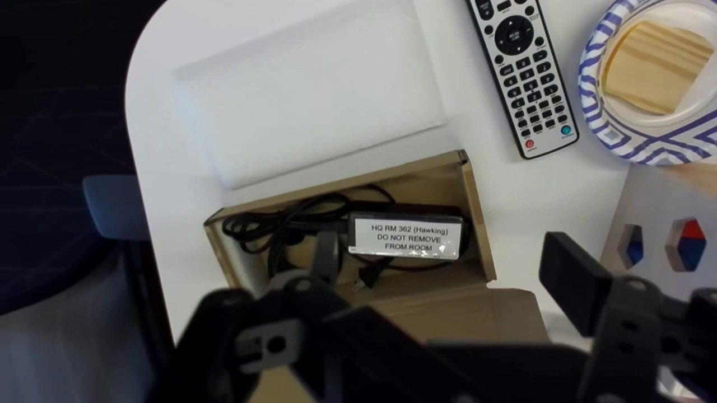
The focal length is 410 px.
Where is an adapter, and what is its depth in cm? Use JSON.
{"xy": [406, 238], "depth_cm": 38.4}
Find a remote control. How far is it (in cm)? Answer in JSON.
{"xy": [526, 78], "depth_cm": 34.0}
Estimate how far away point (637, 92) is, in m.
0.343
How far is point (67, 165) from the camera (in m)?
1.348
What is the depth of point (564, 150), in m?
0.373
